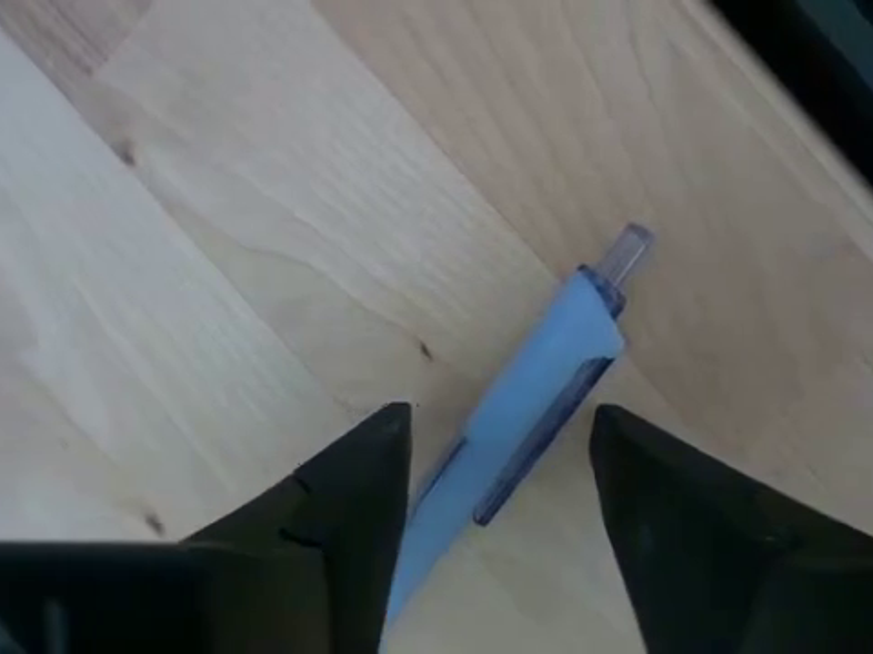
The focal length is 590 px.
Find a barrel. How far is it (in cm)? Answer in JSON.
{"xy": [499, 453], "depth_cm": 10.6}
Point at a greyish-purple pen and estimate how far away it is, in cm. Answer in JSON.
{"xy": [564, 346], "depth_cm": 9.8}
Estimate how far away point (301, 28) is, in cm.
10.3
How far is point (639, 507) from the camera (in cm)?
8.4
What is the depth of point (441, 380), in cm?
10.8
